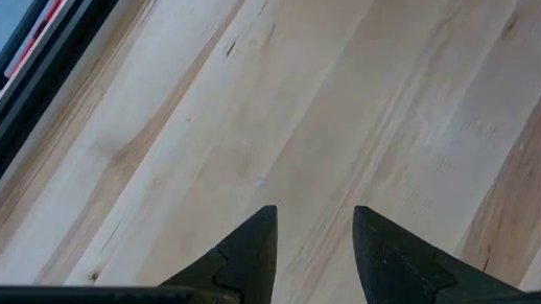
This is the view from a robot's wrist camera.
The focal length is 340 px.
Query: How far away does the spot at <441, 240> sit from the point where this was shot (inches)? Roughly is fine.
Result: Its depth is about 9in.
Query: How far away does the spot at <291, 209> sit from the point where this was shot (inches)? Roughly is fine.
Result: Its depth is about 9in.
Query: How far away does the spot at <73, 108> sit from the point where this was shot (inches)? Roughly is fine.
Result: Its depth is about 11in.
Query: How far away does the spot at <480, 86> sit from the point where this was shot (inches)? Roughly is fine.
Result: Its depth is about 9in.
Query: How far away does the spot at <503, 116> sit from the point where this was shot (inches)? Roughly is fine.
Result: Its depth is about 9in.
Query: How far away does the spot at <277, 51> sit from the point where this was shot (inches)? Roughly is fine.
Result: Its depth is about 10in.
